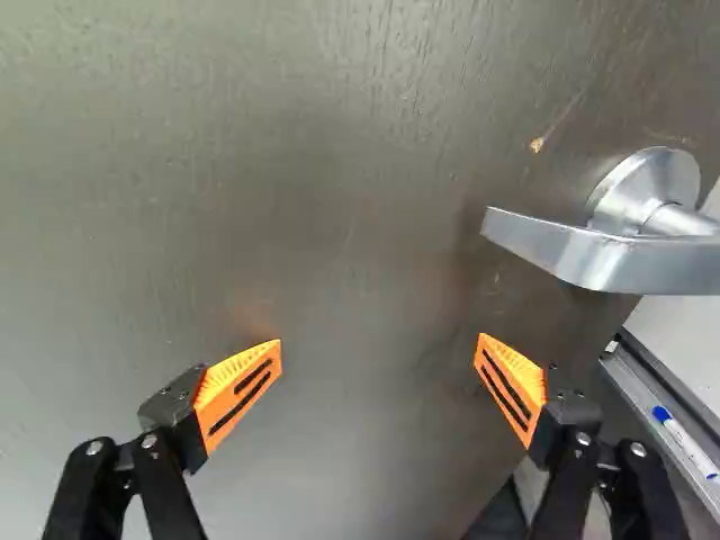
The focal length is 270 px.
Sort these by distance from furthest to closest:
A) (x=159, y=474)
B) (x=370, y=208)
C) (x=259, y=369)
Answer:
1. (x=370, y=208)
2. (x=259, y=369)
3. (x=159, y=474)

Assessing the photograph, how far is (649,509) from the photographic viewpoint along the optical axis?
0.078 meters

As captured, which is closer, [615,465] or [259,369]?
[615,465]

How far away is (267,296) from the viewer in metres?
0.222

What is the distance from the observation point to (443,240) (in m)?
0.227

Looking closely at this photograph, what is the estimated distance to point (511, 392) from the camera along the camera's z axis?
0.138 m

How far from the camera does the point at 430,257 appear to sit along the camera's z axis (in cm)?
23.3

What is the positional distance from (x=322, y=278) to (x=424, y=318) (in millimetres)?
108

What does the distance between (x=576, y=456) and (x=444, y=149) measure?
18.6 centimetres

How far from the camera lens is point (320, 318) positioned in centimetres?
24.1

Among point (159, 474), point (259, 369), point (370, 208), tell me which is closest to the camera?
point (159, 474)

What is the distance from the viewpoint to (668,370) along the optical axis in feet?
1.576

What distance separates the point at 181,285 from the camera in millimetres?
203

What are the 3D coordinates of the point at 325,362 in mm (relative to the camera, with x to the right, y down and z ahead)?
(-41, 76, 251)

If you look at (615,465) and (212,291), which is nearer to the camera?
(615,465)

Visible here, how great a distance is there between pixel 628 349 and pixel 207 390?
0.784m

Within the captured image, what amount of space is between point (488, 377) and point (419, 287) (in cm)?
10.2

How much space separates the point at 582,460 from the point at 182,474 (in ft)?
0.462

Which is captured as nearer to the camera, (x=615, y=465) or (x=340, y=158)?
(x=615, y=465)

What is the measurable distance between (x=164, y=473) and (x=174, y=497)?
1.2 cm

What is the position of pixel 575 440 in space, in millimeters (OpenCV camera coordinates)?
(80, 61, 102)

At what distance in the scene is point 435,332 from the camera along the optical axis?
270mm

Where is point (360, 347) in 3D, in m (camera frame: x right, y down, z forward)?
(-0.009, 0.064, 0.261)
